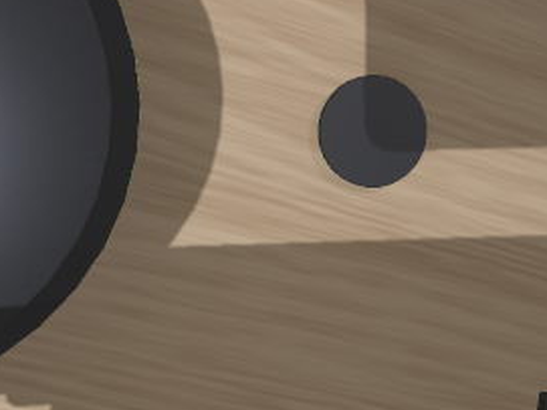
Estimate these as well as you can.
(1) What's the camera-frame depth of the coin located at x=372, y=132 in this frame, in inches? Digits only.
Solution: 5.5
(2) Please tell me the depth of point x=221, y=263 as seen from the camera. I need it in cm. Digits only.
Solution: 13.9
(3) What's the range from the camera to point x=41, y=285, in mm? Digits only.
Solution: 98
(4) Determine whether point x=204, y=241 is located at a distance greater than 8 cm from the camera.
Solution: yep
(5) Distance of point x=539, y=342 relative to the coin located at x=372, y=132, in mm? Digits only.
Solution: 62
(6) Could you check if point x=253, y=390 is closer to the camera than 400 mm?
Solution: yep
